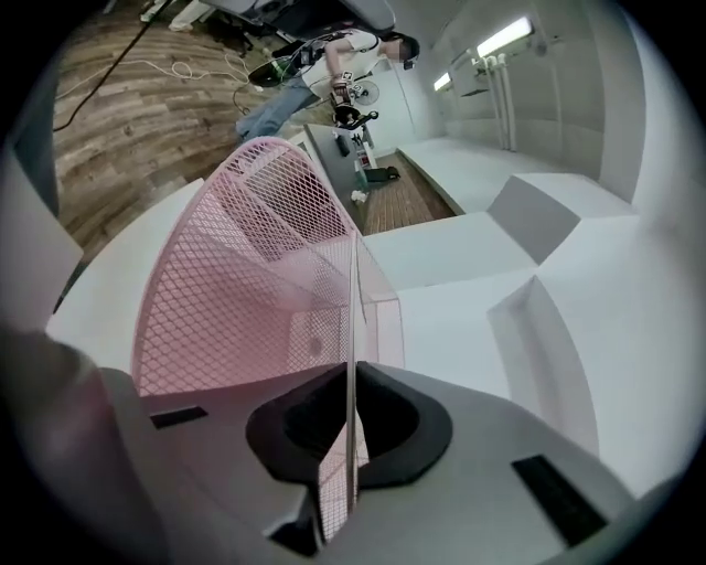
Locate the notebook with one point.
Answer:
(353,298)

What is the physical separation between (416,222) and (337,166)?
696mm

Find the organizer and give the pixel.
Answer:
[242,276]

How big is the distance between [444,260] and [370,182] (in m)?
2.04

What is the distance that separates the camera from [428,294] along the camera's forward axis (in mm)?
501

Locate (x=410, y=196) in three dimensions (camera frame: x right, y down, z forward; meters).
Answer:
(0.562, -0.838, 1.515)

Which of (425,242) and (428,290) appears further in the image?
(425,242)

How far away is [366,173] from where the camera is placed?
220.7cm

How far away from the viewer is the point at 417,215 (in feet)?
4.01

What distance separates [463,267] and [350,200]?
96.6 centimetres

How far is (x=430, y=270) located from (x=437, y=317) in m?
0.18

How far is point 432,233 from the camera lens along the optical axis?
66.7 centimetres

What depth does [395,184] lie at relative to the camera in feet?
6.38

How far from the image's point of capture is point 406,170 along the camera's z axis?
7.674 ft

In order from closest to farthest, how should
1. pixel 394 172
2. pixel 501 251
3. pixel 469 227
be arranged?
pixel 501 251 < pixel 469 227 < pixel 394 172

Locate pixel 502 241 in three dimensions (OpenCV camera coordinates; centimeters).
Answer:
(54.2, -14.5, 48.3)

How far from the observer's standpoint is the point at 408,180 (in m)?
1.93

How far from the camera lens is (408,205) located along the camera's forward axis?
4.558 feet

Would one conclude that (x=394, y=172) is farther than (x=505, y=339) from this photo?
Yes
